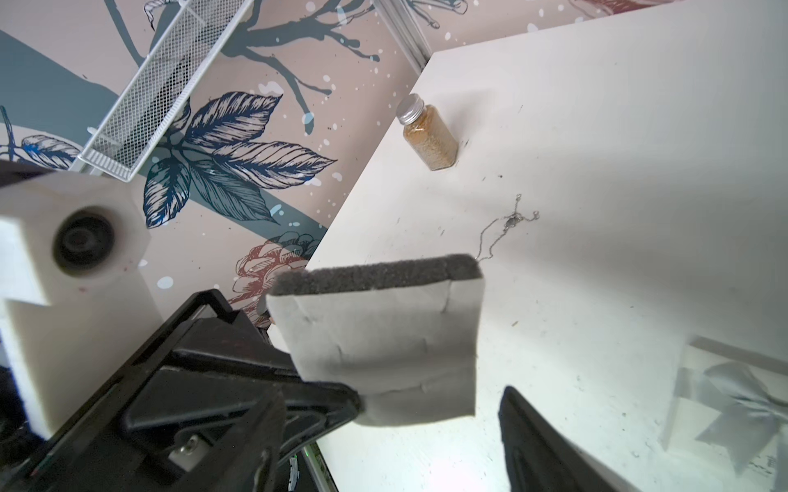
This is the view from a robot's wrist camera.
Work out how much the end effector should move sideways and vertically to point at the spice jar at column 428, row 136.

right by 51 mm and up by 37 mm

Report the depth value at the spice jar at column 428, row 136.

410 mm

